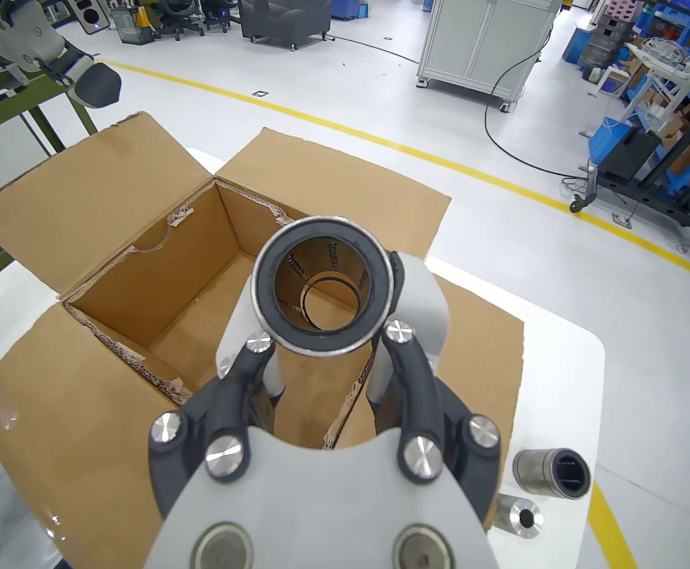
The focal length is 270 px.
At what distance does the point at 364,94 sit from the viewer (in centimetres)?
240.2

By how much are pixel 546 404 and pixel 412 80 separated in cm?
328.5

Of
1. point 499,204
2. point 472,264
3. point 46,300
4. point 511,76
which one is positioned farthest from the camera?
point 511,76

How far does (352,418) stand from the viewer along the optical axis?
21.0 centimetres

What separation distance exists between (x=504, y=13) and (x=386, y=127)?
4.139 ft

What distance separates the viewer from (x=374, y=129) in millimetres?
2015

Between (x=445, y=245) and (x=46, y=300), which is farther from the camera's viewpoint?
(x=445, y=245)

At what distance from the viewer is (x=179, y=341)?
0.378 metres

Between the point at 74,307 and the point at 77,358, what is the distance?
0.207ft

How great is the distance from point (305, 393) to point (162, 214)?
294 mm

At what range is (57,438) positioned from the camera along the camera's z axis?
0.594ft

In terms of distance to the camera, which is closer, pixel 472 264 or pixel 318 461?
pixel 318 461

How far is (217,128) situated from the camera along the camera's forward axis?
1.892m

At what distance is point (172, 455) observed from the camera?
0.063 meters

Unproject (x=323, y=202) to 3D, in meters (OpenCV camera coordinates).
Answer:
(-0.030, -0.103, 0.327)

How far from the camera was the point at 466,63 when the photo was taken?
217.2cm

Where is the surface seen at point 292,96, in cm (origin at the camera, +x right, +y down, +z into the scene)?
(-49.7, -172.8, 229.3)

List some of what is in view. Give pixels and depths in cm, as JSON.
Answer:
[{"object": "box", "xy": [128, 226], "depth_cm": 28.3}, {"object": "cylinder", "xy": [323, 292], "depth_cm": 44.1}]
